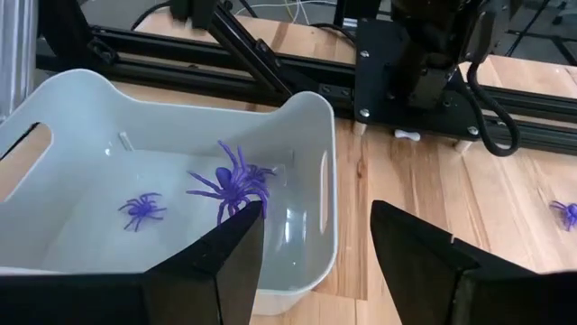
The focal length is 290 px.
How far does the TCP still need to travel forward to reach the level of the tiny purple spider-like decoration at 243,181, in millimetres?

Still 125 mm.

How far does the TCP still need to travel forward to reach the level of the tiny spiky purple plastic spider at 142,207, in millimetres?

Still 107 mm.

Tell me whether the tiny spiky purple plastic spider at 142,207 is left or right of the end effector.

I'd say left.

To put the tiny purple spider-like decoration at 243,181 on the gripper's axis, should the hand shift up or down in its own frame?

Go down.

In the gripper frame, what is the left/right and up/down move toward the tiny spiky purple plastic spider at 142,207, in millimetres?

It's 130 mm to the left and 58 mm down in the gripper's frame.

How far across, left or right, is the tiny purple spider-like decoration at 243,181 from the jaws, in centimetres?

About 5.2 cm to the left.

